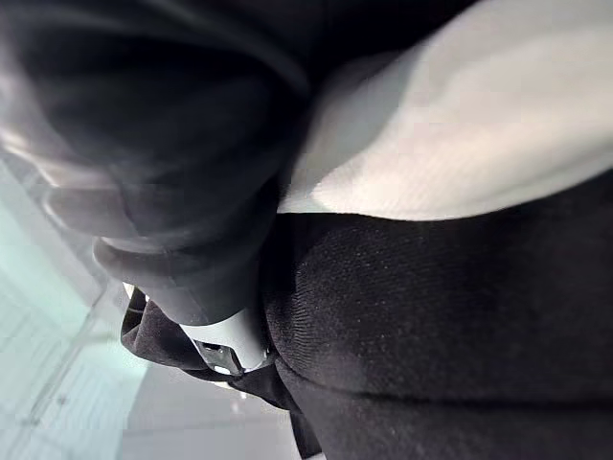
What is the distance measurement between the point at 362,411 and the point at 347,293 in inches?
1.12

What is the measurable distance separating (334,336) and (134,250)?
51 mm

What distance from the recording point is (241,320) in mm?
85

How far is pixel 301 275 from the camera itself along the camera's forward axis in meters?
0.075

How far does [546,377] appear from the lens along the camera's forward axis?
0.164ft

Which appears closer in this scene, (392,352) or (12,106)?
(12,106)

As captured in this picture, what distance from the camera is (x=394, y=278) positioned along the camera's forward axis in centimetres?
6.5

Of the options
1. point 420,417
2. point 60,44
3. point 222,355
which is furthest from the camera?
point 222,355

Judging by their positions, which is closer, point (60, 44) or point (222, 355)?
point (60, 44)

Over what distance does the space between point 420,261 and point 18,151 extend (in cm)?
7.8

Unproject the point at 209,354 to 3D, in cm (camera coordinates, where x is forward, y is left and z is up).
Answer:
(9.6, 3.0, -3.7)

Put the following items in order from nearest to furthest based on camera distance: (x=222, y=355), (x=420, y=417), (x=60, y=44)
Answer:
(x=60, y=44)
(x=420, y=417)
(x=222, y=355)

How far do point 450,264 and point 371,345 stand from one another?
0.025m

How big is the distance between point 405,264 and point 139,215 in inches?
2.23

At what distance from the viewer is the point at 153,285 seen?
6.7cm

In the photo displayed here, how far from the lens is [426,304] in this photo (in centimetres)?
6.1

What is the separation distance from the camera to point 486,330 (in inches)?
2.20

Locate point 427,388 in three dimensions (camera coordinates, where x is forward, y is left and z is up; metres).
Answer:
(0.060, -0.027, -0.031)

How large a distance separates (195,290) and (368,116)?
55 millimetres

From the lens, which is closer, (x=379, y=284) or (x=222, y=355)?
(x=379, y=284)

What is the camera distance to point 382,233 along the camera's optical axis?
0.221 ft

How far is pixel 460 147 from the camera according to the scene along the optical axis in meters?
0.053

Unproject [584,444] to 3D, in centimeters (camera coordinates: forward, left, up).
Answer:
(4.5, -4.6, -3.3)
